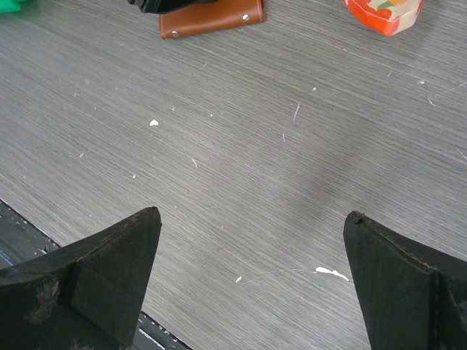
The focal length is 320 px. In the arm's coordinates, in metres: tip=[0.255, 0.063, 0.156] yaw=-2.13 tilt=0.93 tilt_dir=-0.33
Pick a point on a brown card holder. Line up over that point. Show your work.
Brown card holder: pixel (199, 18)
Going straight down, the gripper lands at: (299, 201)
Error right in the picture ≈ -0.091 m
Error up in the picture ≈ 0.174 m
Picture right, in the arm's axes = (cos(yaw), sin(yaw)) = (cos(-2.13), sin(-2.13)) = (-0.531, -0.848)
Picture up, in the arm's axes = (-sin(yaw), cos(yaw)) = (0.848, -0.531)
Move = error right × picture right + error up × picture up = -0.091 × (-0.531, -0.848) + 0.174 × (0.848, -0.531) = (0.196, -0.015) m
Goal = tip + move = (0.255, 0.063) + (0.196, -0.015) = (0.451, 0.048) m
Distance to move = √(0.196² + (-0.015)²) = 0.197 m
Lined up before moving (within 0.02 m)? 0.197 ≥ 0.02, so no
